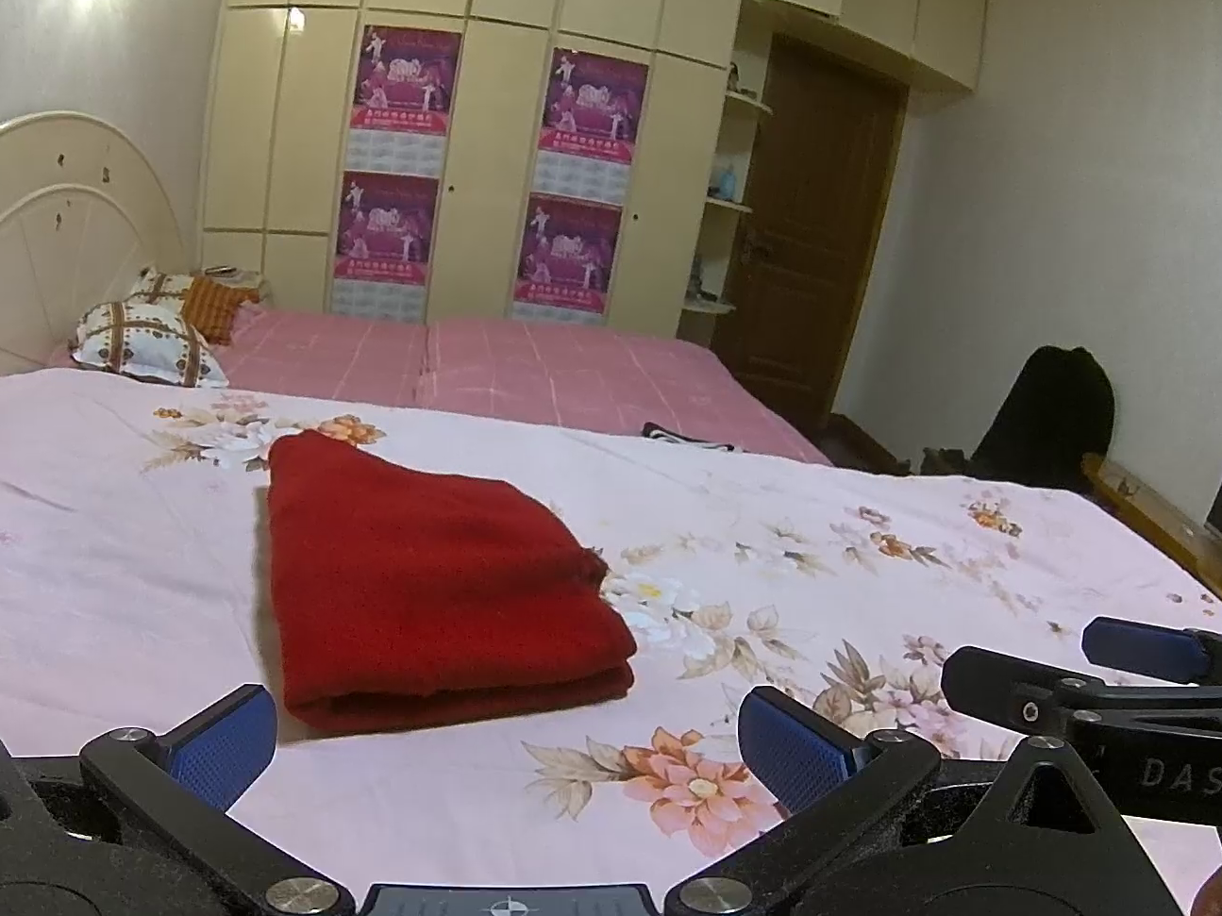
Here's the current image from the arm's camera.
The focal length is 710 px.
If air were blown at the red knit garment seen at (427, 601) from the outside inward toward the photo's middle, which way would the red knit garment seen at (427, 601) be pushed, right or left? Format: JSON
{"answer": "right"}
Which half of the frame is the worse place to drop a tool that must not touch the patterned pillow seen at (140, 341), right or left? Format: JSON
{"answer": "left"}
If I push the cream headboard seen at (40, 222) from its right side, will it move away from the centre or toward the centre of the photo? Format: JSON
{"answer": "away from the centre"}
